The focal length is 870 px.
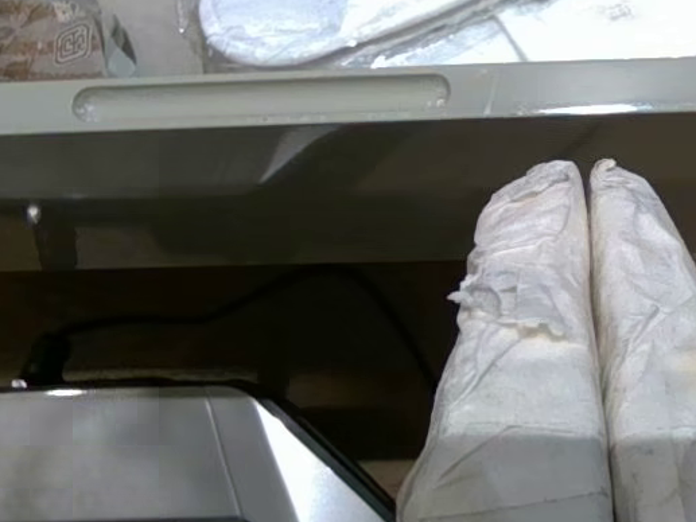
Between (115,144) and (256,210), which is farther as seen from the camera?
(256,210)

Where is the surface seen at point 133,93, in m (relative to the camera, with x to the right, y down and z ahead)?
(-0.068, -0.055, 0.299)

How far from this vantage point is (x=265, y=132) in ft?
0.956

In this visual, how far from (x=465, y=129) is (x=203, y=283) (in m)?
0.656

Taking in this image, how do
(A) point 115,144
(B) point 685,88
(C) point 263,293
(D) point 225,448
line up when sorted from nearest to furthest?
(B) point 685,88 → (A) point 115,144 → (D) point 225,448 → (C) point 263,293

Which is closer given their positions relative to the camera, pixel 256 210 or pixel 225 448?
pixel 256 210

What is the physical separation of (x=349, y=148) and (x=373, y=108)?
0.025m

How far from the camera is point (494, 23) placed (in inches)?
17.69

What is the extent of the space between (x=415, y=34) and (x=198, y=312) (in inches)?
20.25

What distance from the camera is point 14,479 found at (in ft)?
2.114

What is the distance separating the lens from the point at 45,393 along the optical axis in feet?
2.144

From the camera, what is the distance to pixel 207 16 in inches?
18.68

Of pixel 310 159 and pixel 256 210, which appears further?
pixel 256 210

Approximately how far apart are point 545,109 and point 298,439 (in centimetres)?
39.6

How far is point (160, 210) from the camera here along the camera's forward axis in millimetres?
385

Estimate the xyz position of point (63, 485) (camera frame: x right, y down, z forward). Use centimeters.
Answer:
(-18.7, 15.2, 63.4)

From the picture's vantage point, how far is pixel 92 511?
24.63 inches

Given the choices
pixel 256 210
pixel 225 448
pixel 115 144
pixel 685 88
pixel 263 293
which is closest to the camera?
pixel 685 88

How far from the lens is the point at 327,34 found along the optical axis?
0.454 m

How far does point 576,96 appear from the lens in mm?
263

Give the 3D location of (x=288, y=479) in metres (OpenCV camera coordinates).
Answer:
(-0.036, 0.147, 0.600)

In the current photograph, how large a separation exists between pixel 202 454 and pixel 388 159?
363 millimetres

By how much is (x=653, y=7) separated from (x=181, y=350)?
23.96 inches
